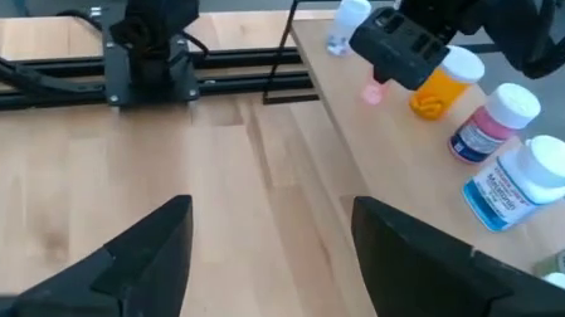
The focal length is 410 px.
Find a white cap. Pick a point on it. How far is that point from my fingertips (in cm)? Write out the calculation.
Where the fingertips would meet: pixel (272, 216), depth ≈ 10.9 cm
White cap: pixel (511, 106), depth ≈ 34.2 cm
Forward = object depth - fingertip depth = 34.2 - 10.9 = 23.3 cm
Right of the fingertips ≈ 22.7 cm
Down from the fingertips ≈ -5.4 cm
Straight-line distance = sqrt(forward^2 + right^2 + down^2) = sqrt(23.3^2 + 22.7^2 + (-5.4)^2) = 33.0 cm
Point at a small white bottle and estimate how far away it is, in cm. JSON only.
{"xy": [354, 10], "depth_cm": 43.4}
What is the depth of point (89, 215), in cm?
46.9
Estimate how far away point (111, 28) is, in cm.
50.0
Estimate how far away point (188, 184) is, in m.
0.511
